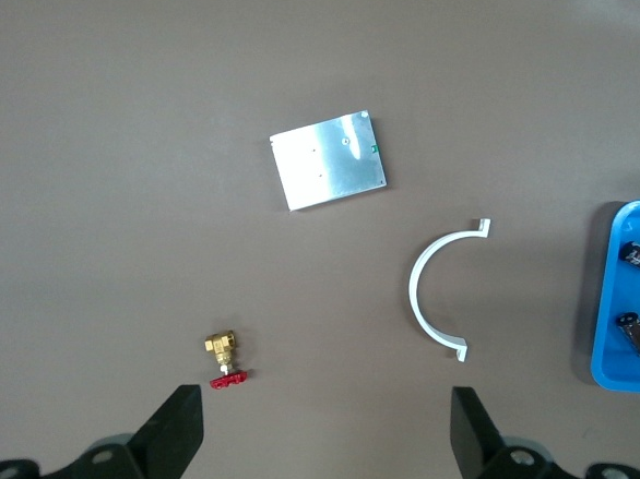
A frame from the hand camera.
Report the distance the silver metal plate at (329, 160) lies ahead of the fingertips along the gripper's heading. Reply in plain English.
Answer: Estimated 39.4 centimetres.
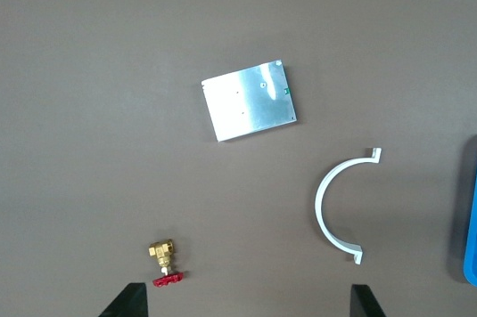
Report the distance the silver metal plate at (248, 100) lies ahead of the fingertips along the gripper's heading. Reply in plain English.
Answer: Estimated 39.6 centimetres.
